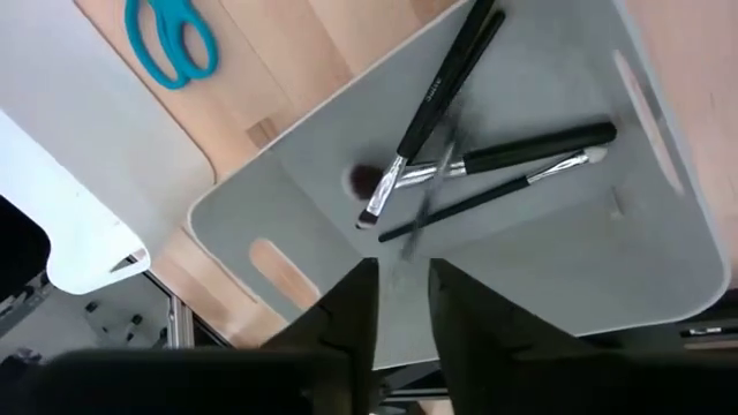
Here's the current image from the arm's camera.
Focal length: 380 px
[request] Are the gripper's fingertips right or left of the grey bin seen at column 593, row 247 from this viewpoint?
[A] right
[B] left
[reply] [B]
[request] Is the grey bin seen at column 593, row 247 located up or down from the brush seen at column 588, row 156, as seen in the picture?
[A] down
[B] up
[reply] [A]
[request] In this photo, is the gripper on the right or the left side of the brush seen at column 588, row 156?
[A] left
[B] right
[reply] [A]
